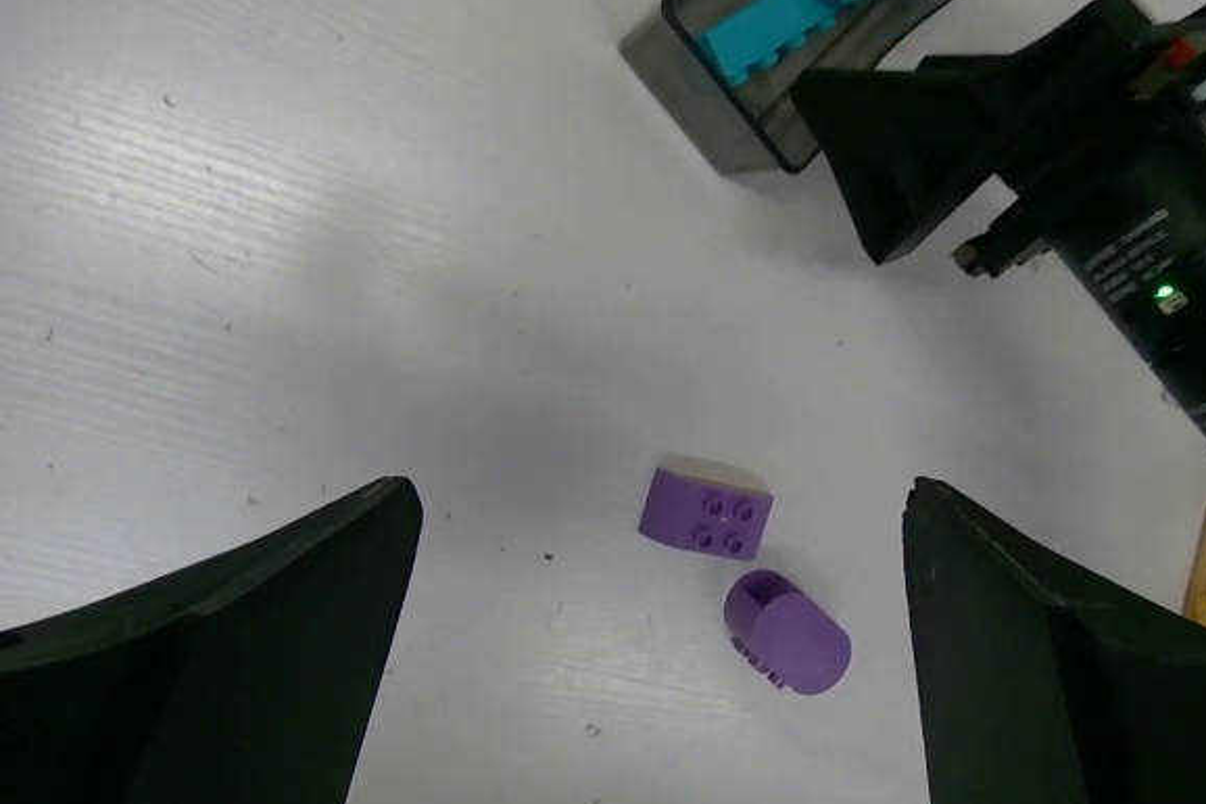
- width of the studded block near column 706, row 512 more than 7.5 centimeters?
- No.
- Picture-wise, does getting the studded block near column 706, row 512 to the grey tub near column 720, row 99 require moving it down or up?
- Up.
